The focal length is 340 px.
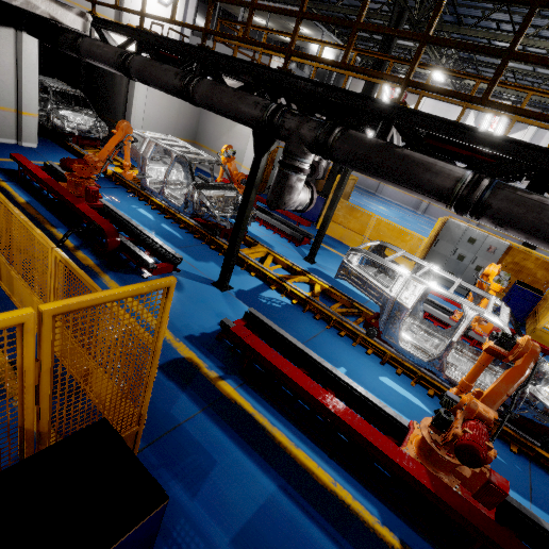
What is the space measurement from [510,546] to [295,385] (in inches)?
106

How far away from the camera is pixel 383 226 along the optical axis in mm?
12639

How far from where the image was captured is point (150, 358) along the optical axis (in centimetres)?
296

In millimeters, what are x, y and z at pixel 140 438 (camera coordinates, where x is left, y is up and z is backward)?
(1524, -1871, -3770)

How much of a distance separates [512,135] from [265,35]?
22470 millimetres

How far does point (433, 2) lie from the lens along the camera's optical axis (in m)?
14.0

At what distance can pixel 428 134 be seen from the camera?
19.0 ft

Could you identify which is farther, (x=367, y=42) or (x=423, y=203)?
(x=423, y=203)

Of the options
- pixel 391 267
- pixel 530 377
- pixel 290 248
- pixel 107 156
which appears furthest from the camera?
pixel 290 248

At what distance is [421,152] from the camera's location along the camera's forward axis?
473 cm

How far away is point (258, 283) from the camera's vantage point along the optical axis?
8.10 metres

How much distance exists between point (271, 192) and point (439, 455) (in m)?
4.32

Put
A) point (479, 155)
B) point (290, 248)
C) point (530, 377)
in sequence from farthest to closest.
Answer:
point (290, 248), point (479, 155), point (530, 377)

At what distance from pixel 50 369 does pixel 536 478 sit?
22.7 ft

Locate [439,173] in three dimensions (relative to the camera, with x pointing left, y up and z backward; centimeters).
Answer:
(-196, 119, -415)

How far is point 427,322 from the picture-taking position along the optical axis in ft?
25.7

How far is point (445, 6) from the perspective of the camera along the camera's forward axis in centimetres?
1405

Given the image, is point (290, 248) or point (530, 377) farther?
point (290, 248)

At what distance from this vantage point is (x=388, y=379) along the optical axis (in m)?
6.42

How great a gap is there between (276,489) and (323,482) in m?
0.65

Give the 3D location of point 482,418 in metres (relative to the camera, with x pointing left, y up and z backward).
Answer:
(-2.48, -1.73, -4.11)

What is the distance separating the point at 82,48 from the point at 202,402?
8328 millimetres

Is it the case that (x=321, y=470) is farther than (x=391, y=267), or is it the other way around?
(x=391, y=267)
